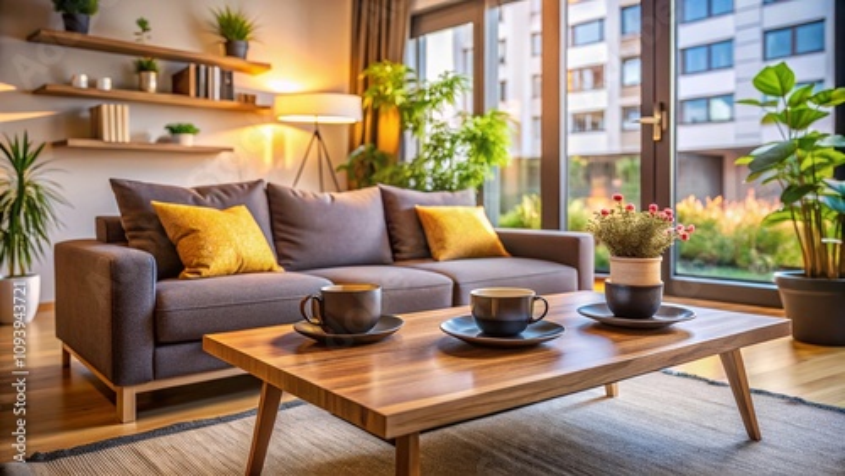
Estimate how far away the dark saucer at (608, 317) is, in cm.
171.2
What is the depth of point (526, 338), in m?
1.505
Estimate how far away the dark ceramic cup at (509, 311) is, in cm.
146.1
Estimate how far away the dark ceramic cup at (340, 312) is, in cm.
149.6
